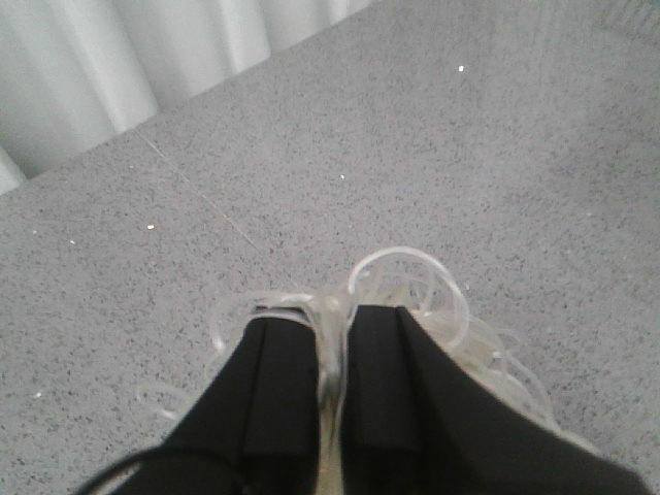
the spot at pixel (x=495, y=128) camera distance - 42.2 cm
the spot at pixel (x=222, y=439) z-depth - 7.1 cm
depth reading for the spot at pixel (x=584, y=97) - 43.8 cm
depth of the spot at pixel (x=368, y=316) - 11.1 cm
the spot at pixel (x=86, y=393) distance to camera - 29.6 cm
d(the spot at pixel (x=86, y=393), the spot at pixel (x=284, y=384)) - 25.9 cm
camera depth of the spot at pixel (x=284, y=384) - 8.6 cm
